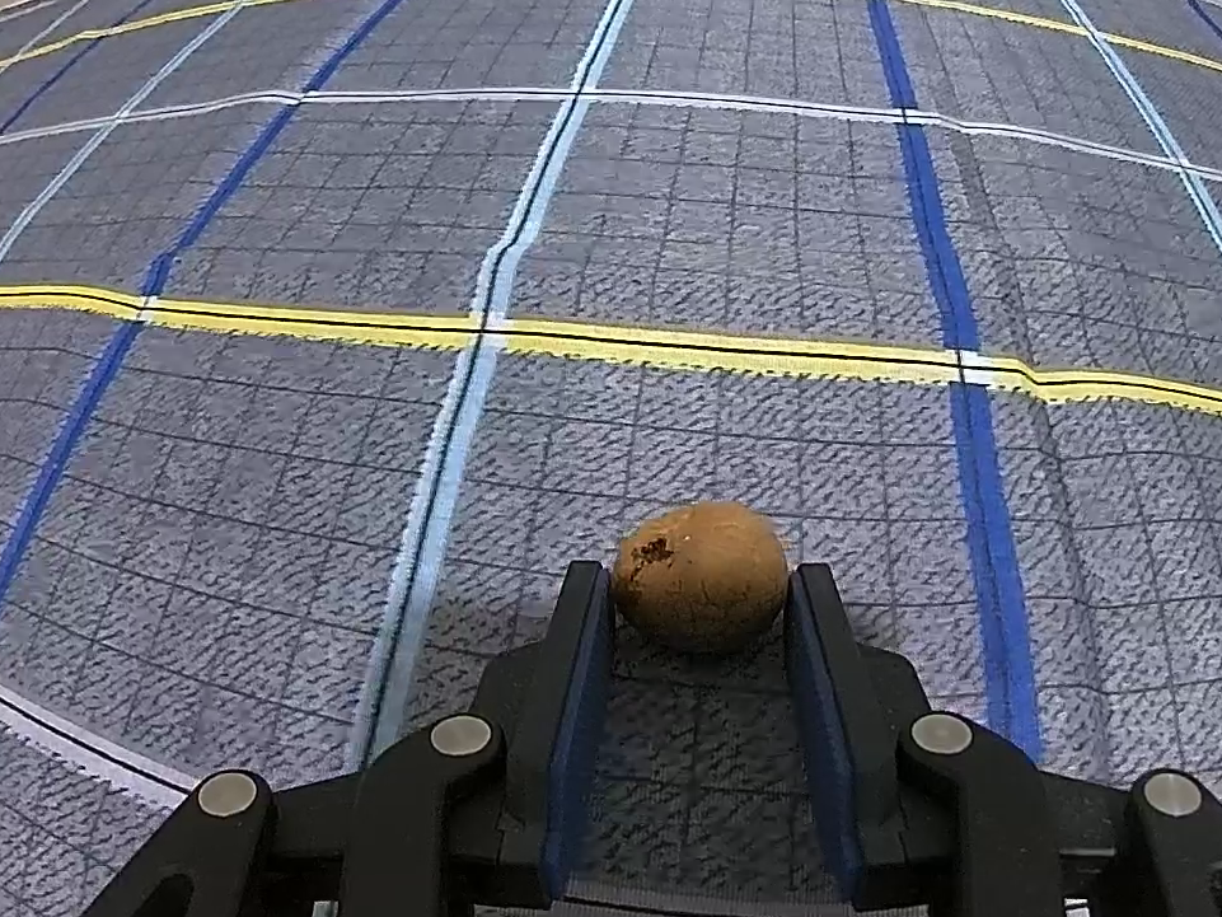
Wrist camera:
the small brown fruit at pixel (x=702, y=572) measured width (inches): 1.0
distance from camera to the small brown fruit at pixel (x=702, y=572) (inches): 4.3
